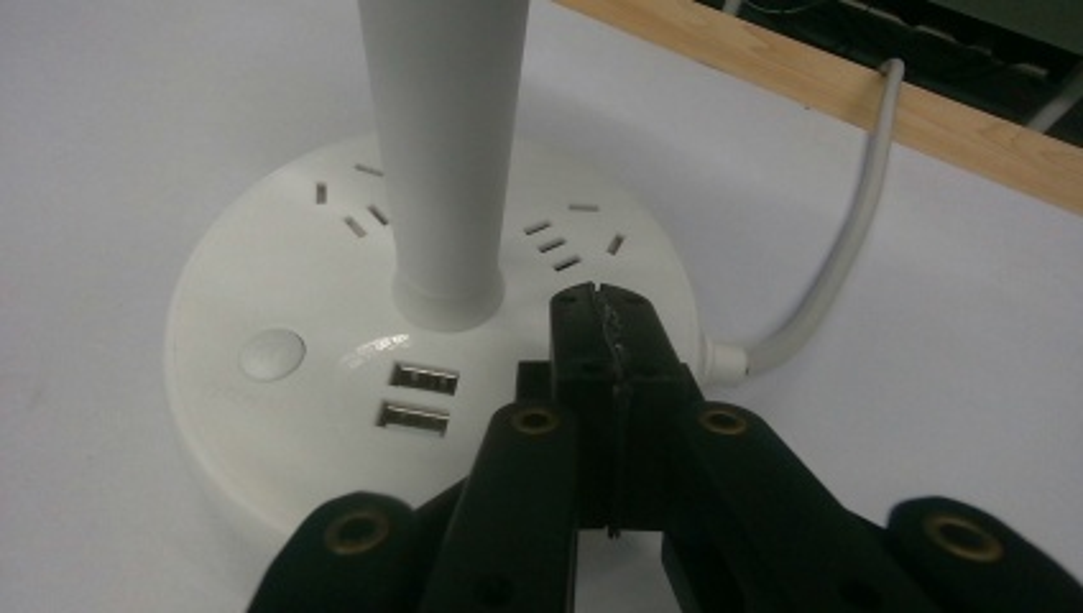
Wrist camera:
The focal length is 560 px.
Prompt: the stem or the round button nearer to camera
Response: The stem.

